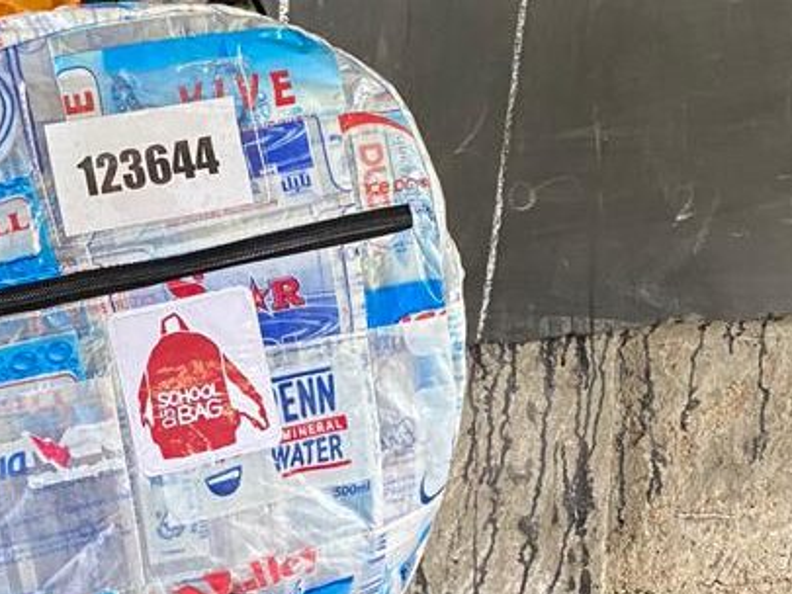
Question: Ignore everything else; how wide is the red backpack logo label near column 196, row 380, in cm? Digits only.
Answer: 8.3

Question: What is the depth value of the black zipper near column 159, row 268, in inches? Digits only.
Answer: 43.5

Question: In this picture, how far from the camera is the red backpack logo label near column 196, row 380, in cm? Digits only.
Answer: 112.2

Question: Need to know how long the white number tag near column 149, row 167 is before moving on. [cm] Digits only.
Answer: 11.0

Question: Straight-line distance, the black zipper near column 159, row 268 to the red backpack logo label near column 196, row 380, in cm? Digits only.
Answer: 6.9

